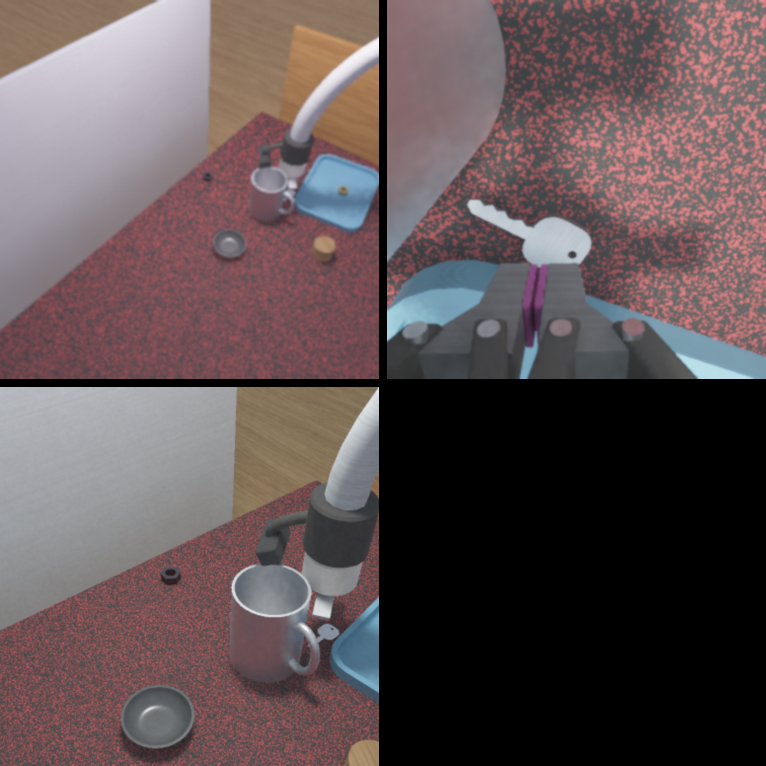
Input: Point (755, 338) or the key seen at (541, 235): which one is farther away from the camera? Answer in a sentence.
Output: Point (755, 338) sits farther back.
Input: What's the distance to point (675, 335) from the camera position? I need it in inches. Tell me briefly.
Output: Roughly 6.1 inches from the viewpoint.
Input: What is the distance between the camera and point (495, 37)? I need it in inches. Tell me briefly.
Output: Depth: 3.8 inches.
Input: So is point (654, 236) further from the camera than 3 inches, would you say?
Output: Yep
